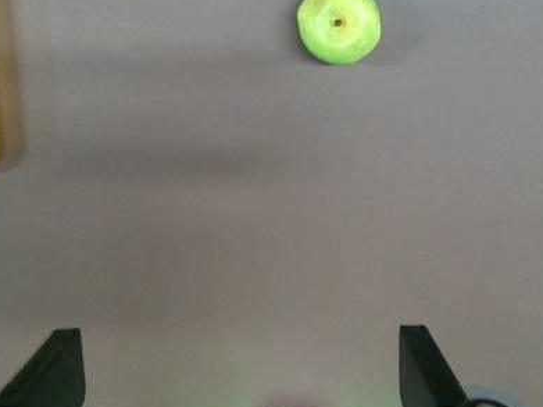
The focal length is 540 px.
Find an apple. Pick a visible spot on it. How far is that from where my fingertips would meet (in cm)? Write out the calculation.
Where the fingertips would meet: pixel (241, 336), depth ≈ 16.4 cm
Apple: pixel (339, 21), depth ≈ 46.7 cm
Forward = object depth − fingertip depth = 46.7 − 16.4 = 30.3 cm
Right of the fingertips ≈ 6.5 cm
Down from the fingertips ≈ -16.4 cm
Total distance = √(forward² + right² + down²) = √(30.3² + 6.5² + (-16.4)²) = 35.1 cm
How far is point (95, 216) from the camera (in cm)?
62.0
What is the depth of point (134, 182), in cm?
60.4
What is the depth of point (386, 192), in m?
0.583
